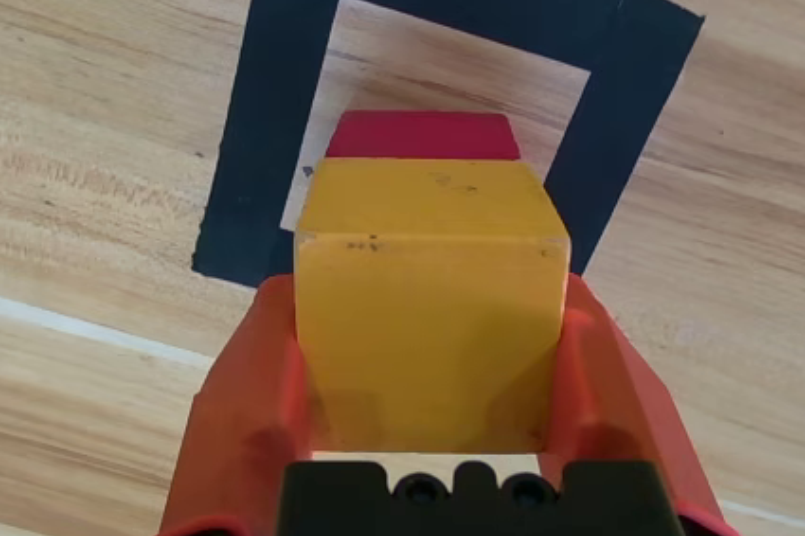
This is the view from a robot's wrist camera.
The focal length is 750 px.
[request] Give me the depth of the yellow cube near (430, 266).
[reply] Around 11.0 centimeters.
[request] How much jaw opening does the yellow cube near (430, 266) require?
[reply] 4.0 centimeters
